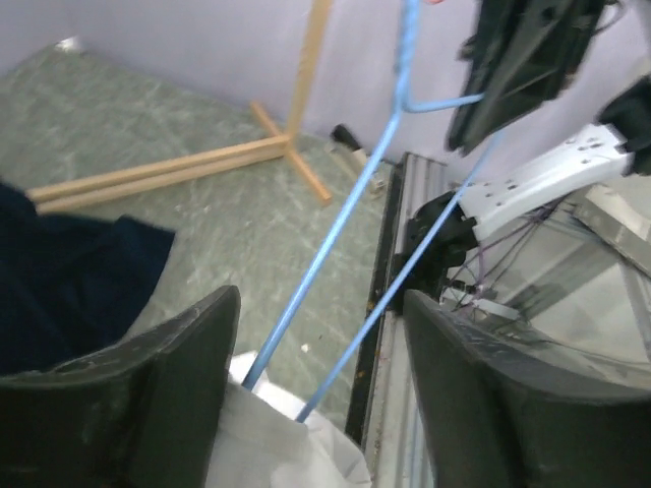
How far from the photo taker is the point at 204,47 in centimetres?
74.8

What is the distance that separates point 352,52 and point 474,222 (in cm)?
39.0

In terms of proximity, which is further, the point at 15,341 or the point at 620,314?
the point at 620,314

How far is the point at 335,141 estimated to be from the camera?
2.425 ft

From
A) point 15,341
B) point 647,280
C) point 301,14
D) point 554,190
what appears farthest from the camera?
point 647,280

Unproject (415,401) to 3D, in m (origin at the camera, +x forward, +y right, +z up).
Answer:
(0.521, 0.119, -0.203)

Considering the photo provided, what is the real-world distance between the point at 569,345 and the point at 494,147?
57.6cm

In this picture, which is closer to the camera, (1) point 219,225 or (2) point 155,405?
(2) point 155,405

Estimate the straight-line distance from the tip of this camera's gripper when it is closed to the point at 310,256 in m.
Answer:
0.468

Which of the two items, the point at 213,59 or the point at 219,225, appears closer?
the point at 219,225

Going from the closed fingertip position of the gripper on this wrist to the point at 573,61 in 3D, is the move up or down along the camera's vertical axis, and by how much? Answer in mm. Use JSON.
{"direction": "up", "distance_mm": 133}

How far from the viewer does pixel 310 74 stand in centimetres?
59.7

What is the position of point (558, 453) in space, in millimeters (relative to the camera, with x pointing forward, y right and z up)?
(62, 37, -33)

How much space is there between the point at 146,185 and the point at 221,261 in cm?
16.9

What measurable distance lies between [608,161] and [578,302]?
30.52 inches

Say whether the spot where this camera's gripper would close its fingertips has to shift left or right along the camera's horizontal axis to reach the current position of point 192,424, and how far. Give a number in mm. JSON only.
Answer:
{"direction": "left", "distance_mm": 31}

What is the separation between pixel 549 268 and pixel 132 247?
0.986 m

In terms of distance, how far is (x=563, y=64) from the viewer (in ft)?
0.795

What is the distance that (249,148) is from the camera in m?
0.663

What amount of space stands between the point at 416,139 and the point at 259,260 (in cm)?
43.2

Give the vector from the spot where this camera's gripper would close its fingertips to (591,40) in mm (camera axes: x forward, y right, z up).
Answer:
(86, 158, 142)

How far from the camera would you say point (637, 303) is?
76.0 cm

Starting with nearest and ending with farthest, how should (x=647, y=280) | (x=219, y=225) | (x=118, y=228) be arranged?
(x=118, y=228) → (x=219, y=225) → (x=647, y=280)

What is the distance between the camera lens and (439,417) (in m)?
0.110

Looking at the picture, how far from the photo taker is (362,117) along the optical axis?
79.3 centimetres

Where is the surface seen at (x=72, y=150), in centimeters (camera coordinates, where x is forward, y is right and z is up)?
(62.3, -39.8, 15.1)

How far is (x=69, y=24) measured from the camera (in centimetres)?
77.8
